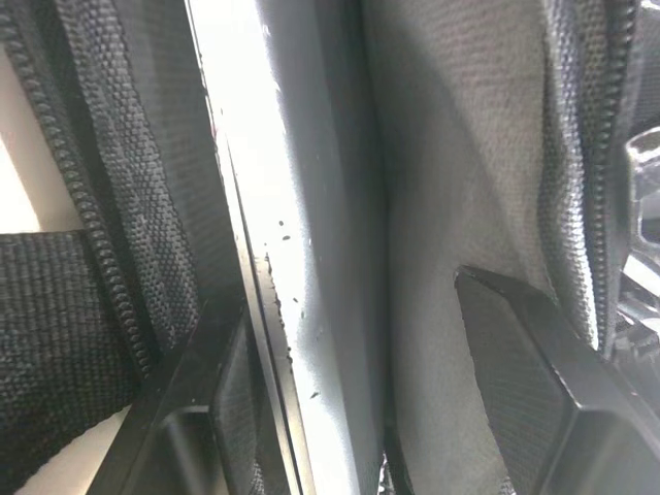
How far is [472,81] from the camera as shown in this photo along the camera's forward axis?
3.06 inches

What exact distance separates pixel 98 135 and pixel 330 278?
55 millimetres

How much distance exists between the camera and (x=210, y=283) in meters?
0.086

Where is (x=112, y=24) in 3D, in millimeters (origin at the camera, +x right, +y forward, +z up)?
(-35, 65, 36)

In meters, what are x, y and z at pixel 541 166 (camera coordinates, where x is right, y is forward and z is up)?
(0.038, 0.071, 0.014)

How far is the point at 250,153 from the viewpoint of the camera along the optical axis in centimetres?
7.2

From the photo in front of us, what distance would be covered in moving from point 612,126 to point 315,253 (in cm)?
5.7

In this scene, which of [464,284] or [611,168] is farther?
[464,284]

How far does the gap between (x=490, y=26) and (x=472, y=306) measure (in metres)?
0.056

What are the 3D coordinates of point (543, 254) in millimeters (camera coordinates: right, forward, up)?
(42, 78, -1)

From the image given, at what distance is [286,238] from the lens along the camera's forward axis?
7.8 cm

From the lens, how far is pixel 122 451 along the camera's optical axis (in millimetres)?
58

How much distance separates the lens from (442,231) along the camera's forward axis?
0.115m

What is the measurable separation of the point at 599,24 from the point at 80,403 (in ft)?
0.364

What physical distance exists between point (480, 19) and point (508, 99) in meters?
0.015

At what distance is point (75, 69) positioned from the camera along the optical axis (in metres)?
0.066

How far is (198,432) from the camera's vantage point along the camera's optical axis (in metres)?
0.062

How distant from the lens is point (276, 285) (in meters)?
0.078

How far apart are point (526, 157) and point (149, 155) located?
2.70 inches

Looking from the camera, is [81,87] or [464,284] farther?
[464,284]
